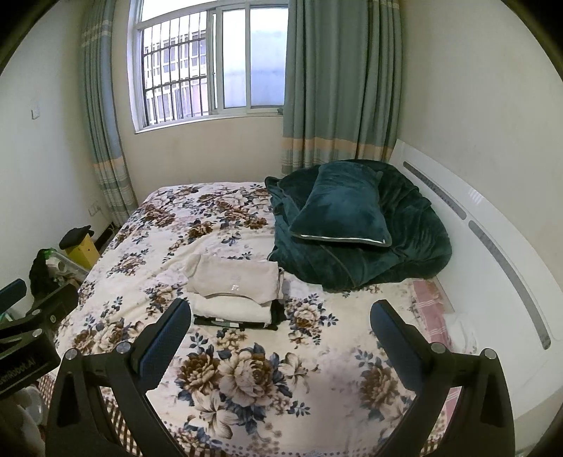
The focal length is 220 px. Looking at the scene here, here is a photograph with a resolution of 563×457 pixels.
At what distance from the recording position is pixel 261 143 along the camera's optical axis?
158.2 cm

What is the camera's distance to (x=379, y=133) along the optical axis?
135.8 centimetres

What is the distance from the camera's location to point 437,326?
2.469 feet

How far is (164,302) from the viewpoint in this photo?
32.62 inches

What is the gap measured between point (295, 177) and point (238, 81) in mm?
1001

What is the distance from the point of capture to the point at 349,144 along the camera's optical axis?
1.465 metres

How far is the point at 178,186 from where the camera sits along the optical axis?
1635 millimetres

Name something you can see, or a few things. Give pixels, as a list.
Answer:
- white headboard [493,225]

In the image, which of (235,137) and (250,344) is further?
(235,137)

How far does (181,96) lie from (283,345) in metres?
2.106

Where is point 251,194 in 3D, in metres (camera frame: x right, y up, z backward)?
(-0.198, 0.324, -1.552)

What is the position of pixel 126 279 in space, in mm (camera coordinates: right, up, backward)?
(-779, -204, -893)

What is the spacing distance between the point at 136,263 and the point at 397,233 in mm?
1335

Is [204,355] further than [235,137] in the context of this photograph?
No

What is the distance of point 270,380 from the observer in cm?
63.5

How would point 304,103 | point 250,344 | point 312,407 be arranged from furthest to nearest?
point 304,103, point 250,344, point 312,407

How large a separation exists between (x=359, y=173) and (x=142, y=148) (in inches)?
72.06

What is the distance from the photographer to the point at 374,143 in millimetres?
1430
